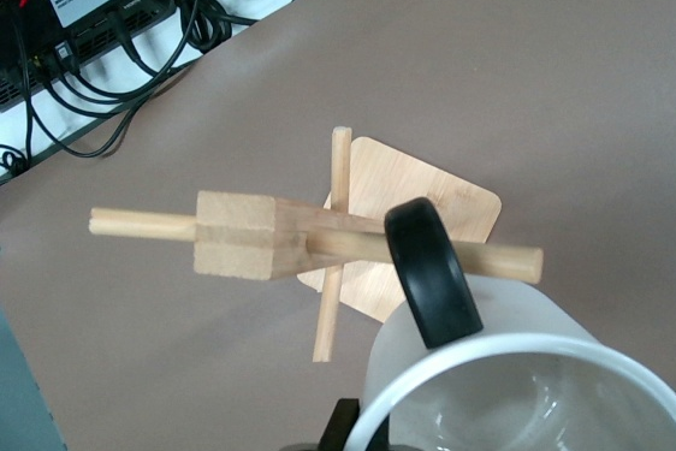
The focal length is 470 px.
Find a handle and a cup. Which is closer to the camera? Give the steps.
Handle: pixel (431, 278), depth ~ 11.4 cm
Cup: pixel (525, 398), depth ~ 19.9 cm
Compare the depths: 11.4 < 19.9
Closer: handle
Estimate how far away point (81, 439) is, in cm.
54.3
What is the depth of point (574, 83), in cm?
43.6
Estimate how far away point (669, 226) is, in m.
0.43
